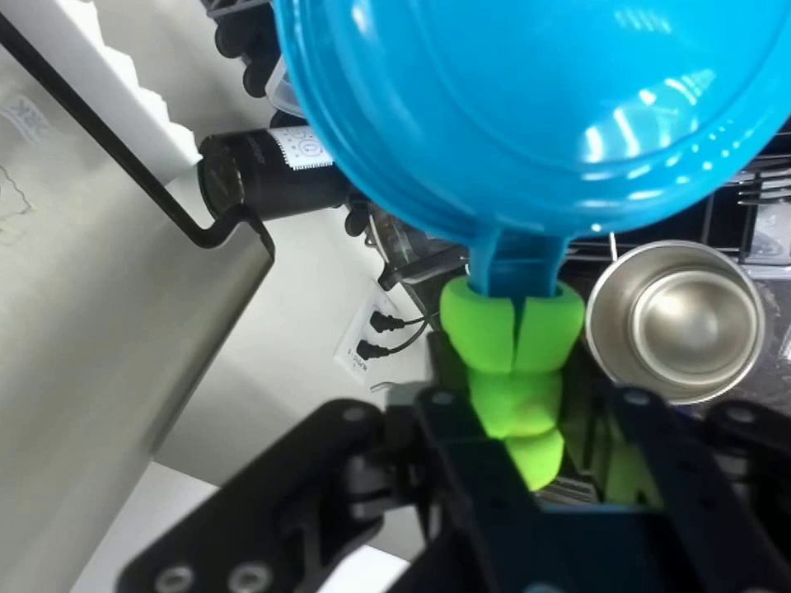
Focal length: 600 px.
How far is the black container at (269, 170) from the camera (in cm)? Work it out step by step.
True size ≈ 7.1 cm
Edge pixels: (269, 130), (279, 217)
Apparent size = √((279 - 269)² + (217 - 130)²) = 88 px
Distance = focal length × true size / apparent size = 600 × 7.1 / 88 = 48.4 cm
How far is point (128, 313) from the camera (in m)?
0.29
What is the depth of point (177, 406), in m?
0.35
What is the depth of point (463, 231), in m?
0.14
